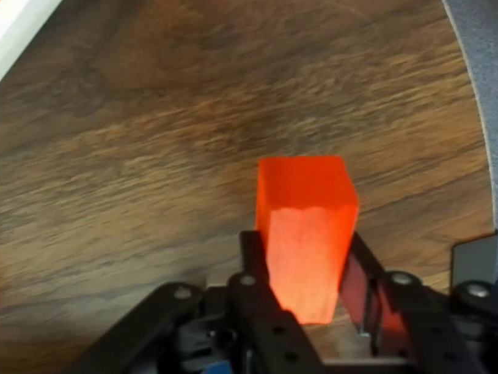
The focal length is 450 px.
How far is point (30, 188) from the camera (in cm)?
19.7
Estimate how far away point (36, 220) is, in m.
0.205
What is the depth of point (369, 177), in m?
0.218
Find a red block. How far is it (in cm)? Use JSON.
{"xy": [308, 201], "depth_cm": 14.5}
